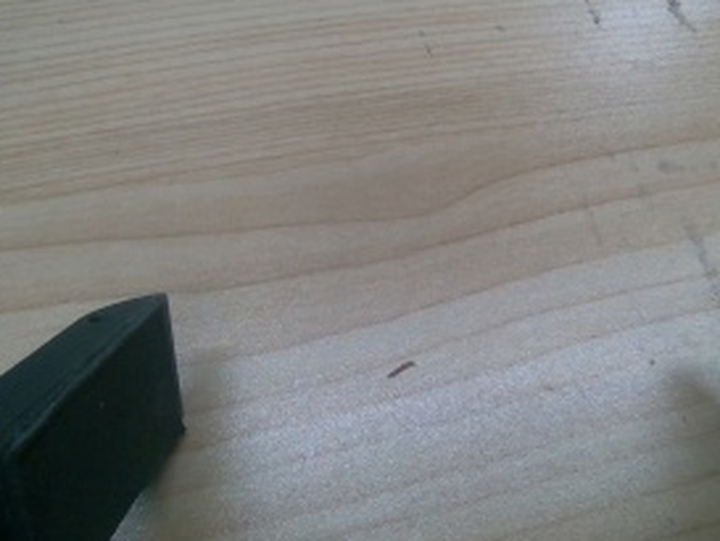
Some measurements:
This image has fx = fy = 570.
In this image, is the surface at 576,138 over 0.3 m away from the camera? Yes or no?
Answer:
No
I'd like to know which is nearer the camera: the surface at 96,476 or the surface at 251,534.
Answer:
That would be the surface at 96,476.
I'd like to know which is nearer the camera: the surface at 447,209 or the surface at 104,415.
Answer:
Pretty sure it's the surface at 104,415.
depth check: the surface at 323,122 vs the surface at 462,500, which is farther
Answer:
Probably the surface at 323,122.
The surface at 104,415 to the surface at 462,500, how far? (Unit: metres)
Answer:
Roughly 0.055 m.
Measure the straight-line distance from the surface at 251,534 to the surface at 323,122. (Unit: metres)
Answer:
0.084 m or so.
